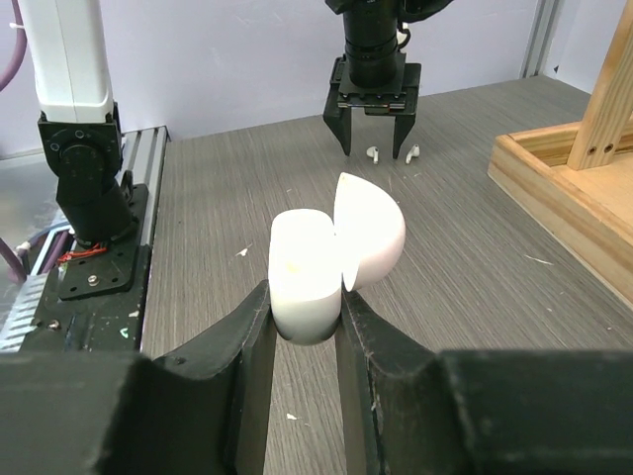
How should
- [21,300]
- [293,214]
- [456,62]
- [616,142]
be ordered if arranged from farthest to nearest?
[456,62] → [616,142] → [21,300] → [293,214]

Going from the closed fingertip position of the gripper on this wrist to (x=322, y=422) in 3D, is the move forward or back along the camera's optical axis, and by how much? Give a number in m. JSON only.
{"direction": "forward", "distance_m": 0.119}

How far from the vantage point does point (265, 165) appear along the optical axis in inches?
21.69

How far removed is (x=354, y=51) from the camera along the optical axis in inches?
16.62

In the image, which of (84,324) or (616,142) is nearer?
(84,324)

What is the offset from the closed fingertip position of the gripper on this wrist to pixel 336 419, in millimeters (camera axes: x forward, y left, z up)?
(120, -20, -105)

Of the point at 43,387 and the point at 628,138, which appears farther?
the point at 628,138

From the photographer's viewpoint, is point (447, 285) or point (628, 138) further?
point (628, 138)

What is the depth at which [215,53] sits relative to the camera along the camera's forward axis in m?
0.633

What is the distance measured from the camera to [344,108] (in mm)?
477

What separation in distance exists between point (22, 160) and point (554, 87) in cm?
91.8

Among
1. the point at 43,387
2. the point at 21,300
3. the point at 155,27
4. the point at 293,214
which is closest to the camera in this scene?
the point at 43,387

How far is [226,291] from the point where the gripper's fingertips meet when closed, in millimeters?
238

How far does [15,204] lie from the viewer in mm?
532

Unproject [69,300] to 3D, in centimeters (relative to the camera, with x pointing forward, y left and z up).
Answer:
(37.4, 23.5, -5.7)

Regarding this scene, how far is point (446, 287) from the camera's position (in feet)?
1.151

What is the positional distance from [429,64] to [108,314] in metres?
0.677

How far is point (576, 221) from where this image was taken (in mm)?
353

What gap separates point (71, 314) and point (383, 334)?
36.7 centimetres

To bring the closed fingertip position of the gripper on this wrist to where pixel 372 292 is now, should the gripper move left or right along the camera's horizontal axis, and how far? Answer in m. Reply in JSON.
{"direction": "right", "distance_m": 0.058}

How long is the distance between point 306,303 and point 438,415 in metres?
0.067

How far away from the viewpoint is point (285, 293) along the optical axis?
0.340 feet

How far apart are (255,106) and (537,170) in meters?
0.482

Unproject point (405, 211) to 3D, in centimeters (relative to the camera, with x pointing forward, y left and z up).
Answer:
(44.2, -10.7, 3.5)

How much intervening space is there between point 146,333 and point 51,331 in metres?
0.089

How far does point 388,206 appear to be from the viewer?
0.364 feet

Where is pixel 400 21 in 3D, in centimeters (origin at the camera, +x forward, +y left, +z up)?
(41.9, -9.7, 24.0)
